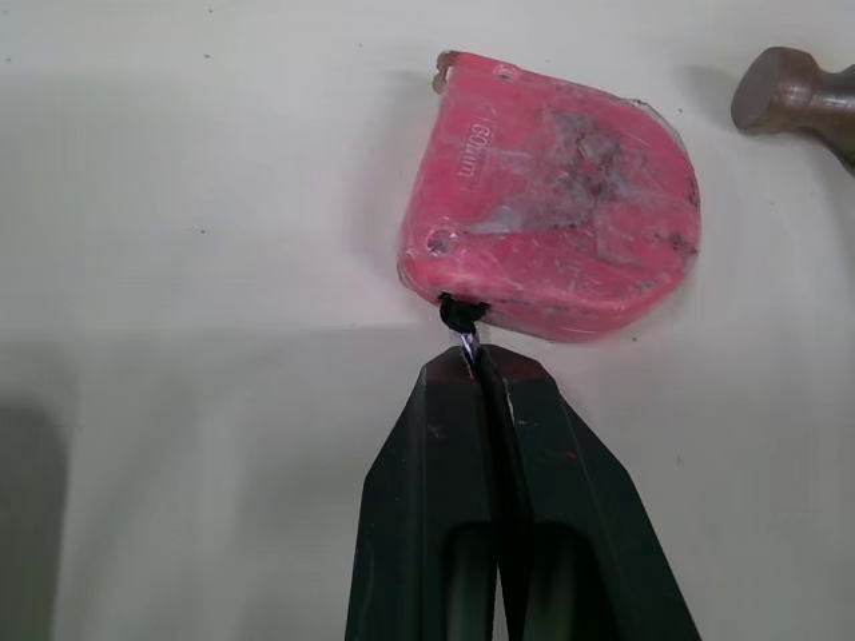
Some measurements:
Does the red tape measure measure less than 9 cm from side to side? Format: JSON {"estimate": true}
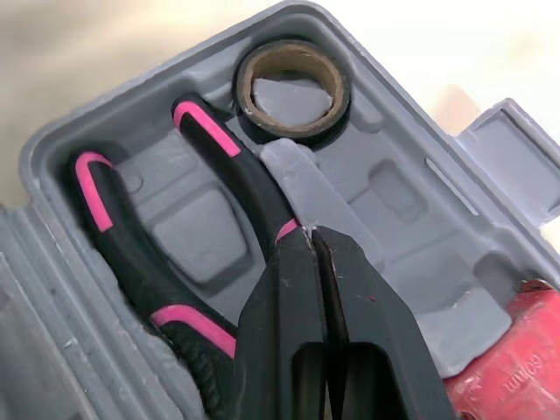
Does the tape roll measure less than 2 cm from side to side? Format: JSON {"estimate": false}
